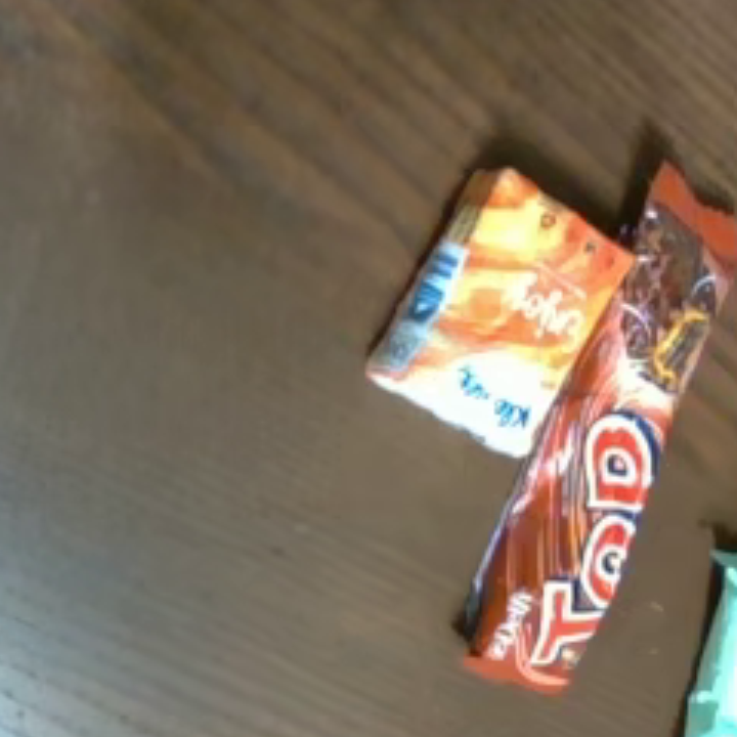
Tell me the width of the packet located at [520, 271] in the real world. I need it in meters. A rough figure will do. 0.05 meters.
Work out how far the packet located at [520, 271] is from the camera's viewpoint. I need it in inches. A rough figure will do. 12 inches.
